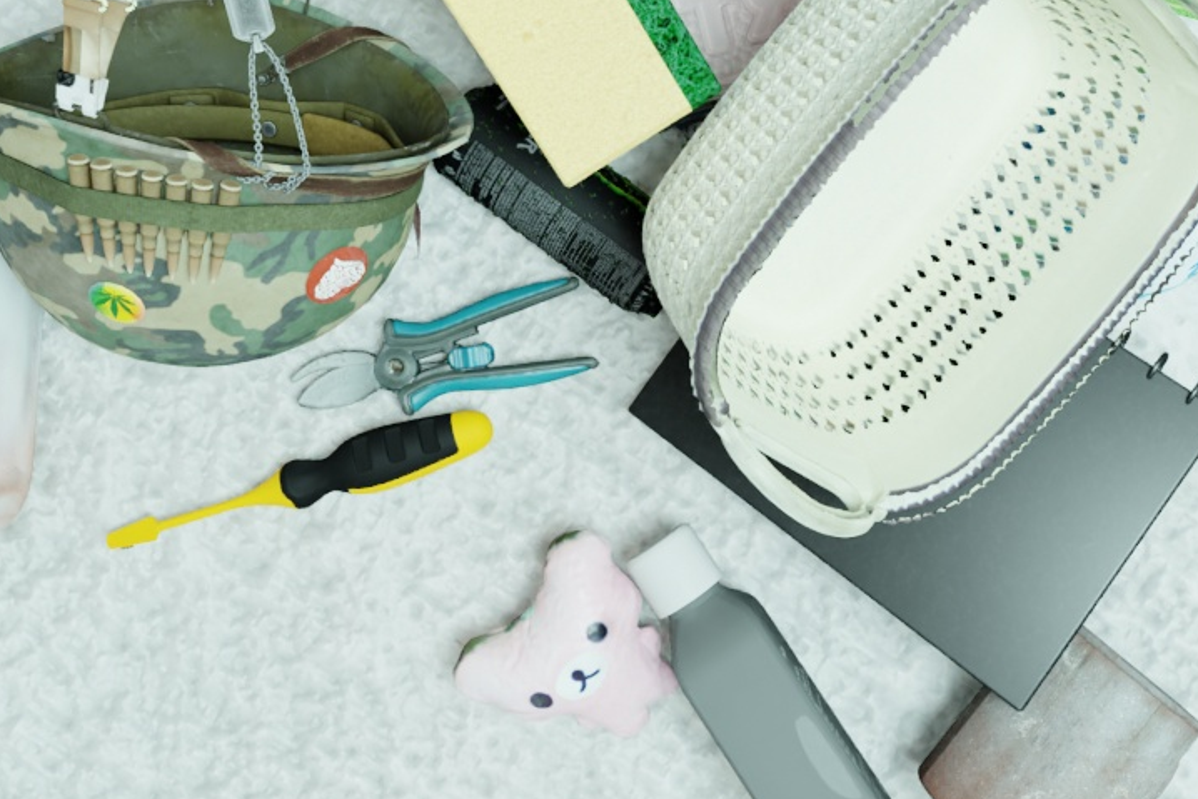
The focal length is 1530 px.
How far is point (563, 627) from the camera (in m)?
0.704
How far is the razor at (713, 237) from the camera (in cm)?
74.9
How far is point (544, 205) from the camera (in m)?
0.716
